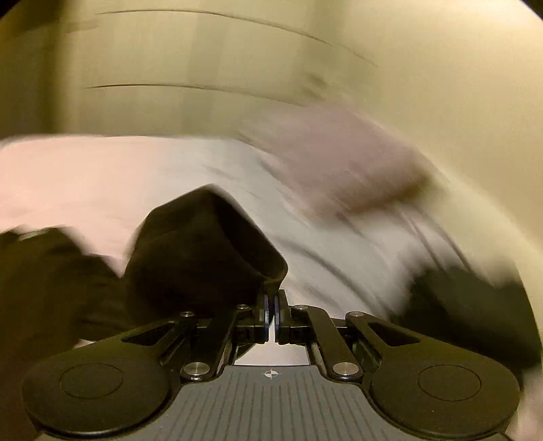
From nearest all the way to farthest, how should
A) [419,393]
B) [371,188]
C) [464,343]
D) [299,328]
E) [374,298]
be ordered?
1. [419,393]
2. [299,328]
3. [464,343]
4. [374,298]
5. [371,188]

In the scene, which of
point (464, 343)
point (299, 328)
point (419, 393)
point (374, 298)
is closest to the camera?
point (419, 393)

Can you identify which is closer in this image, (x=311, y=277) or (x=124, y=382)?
(x=124, y=382)

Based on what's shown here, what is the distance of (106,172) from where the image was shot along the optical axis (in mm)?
672

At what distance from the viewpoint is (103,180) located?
0.631 metres

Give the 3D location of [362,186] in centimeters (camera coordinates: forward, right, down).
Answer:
(67.9, 25.1, -12.8)

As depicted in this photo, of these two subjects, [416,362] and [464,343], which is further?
[464,343]

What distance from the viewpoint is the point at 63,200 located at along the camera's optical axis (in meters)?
0.517

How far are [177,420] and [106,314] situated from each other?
1.287 feet

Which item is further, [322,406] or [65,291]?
[65,291]

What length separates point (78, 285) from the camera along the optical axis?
0.346 meters

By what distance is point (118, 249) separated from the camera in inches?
17.73

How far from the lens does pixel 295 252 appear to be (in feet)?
1.822

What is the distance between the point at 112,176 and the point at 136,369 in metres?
0.799

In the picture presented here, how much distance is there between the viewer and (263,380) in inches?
2.08

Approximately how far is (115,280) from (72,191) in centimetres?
40.2

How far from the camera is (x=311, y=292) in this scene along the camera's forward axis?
18.37 inches

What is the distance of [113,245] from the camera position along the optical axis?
45.4cm

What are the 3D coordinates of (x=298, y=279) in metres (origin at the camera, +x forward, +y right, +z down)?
(0.490, 0.049, 0.095)

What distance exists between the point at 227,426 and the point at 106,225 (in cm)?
59.6

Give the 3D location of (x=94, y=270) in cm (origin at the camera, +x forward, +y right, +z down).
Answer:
(38.7, -34.1, 7.6)

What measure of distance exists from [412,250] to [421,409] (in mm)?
636

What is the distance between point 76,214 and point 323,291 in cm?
61.4
